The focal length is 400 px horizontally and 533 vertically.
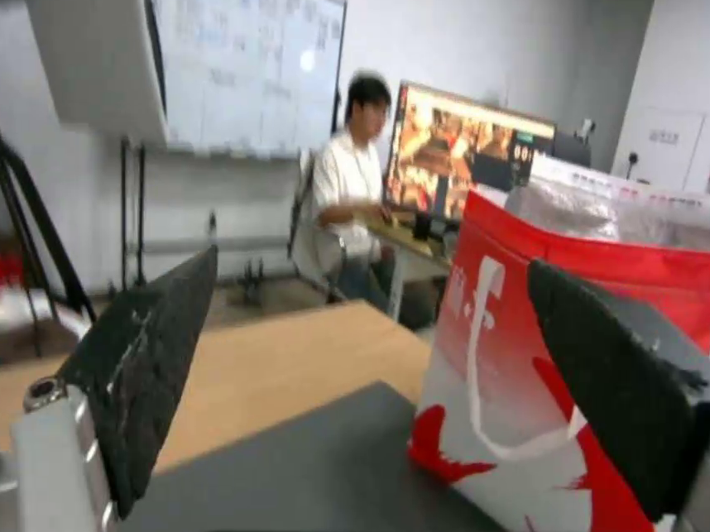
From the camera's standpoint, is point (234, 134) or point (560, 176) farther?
point (234, 134)

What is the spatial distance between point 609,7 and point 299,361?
6185 millimetres

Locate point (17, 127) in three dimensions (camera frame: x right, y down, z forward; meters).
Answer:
(-1.854, -0.573, 2.129)

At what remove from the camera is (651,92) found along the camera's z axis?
15.671 feet

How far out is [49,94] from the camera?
217.6 centimetres

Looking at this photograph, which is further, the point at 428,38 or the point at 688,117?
the point at 688,117

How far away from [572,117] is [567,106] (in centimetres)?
13.0

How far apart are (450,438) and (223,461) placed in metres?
0.277

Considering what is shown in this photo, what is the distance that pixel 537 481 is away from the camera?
41.3 centimetres

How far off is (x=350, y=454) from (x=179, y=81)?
97.92 inches

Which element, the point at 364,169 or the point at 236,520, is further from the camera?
the point at 364,169

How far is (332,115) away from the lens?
10.983 ft

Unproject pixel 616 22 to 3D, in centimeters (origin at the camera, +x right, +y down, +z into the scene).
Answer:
(326.7, -228.2, 517.9)

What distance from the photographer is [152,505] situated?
0.405 m

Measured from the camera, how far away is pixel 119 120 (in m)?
1.507

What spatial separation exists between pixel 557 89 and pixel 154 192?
16.471 feet

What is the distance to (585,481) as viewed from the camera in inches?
14.89

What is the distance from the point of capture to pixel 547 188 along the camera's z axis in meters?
0.616

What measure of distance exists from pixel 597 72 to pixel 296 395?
6.091 meters

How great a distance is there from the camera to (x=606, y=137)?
17.436 ft

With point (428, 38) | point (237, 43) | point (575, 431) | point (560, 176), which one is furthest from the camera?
point (428, 38)

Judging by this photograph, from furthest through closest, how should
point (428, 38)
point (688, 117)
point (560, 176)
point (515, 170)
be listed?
point (688, 117) → point (428, 38) → point (515, 170) → point (560, 176)

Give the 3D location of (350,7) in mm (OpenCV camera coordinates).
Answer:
(-42, -1532, 3209)
